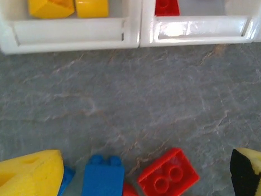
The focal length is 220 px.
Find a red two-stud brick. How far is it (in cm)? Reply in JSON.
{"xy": [166, 178], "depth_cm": 19.2}
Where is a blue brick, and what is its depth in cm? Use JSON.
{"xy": [101, 184], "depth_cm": 17.5}
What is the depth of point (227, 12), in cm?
25.2
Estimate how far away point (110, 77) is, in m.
0.225
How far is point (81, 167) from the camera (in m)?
0.204
